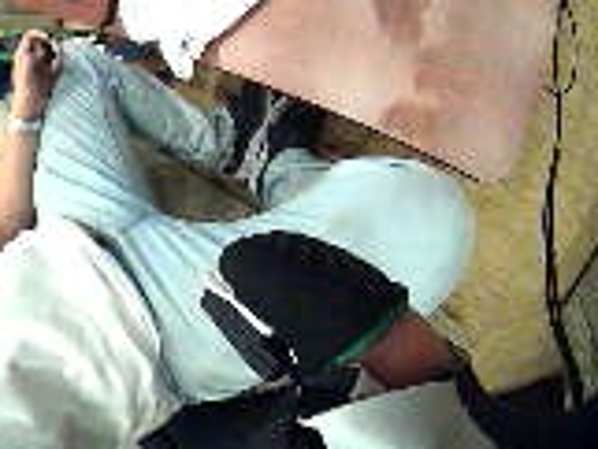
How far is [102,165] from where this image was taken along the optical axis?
384 mm

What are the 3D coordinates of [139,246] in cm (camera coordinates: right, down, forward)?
(-21.1, 4.1, 36.1)

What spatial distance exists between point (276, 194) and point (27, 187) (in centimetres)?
48.0

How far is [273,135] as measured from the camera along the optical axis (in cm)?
63.1

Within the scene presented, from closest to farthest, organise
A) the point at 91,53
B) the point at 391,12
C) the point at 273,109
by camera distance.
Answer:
the point at 391,12 < the point at 91,53 < the point at 273,109

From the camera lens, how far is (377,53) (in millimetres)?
268

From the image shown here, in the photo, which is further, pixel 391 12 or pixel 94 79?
pixel 94 79

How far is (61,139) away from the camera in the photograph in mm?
352

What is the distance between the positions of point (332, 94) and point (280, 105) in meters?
0.361

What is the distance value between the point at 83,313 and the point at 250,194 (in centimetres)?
54.6

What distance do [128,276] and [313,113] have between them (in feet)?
1.767

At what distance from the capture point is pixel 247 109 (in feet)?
2.100

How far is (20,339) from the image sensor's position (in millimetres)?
224

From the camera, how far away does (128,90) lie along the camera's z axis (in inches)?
17.61

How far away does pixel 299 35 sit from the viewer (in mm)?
281

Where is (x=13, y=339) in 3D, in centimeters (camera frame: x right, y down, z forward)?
(-28.9, 16.2, 21.9)

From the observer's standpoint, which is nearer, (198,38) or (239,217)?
(198,38)

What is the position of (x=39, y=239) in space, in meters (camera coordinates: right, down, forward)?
(-0.365, 0.052, 0.317)

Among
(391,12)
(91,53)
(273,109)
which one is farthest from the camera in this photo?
(273,109)

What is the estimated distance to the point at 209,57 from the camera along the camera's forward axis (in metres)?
0.324

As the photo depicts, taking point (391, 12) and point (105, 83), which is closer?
point (391, 12)

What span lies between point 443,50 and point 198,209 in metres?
0.615

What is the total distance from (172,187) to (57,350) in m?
0.516
